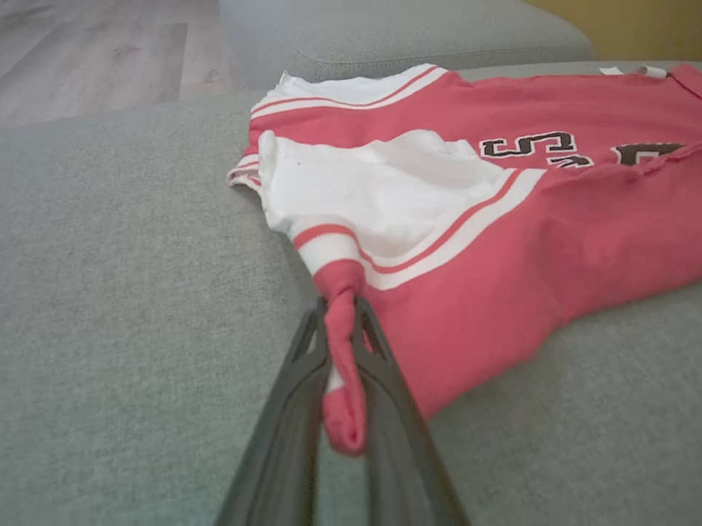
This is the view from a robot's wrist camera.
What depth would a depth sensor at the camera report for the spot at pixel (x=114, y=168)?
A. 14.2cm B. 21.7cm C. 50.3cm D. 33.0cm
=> B.
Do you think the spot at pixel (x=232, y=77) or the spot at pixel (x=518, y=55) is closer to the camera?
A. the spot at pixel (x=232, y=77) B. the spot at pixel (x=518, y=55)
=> B.
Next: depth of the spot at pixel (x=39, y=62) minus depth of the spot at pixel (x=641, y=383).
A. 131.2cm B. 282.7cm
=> A.
